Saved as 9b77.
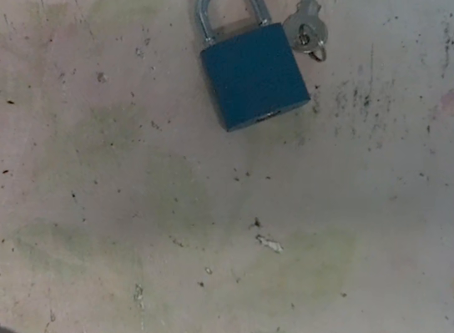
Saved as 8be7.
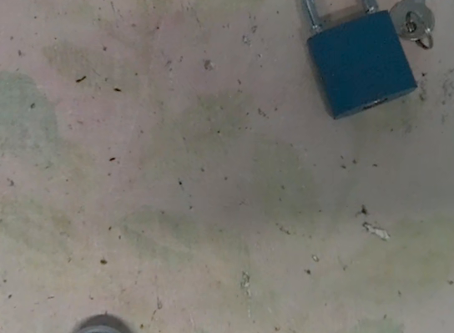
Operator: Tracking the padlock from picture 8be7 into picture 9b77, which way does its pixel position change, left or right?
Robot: left
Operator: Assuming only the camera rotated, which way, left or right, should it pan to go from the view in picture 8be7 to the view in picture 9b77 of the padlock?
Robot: right
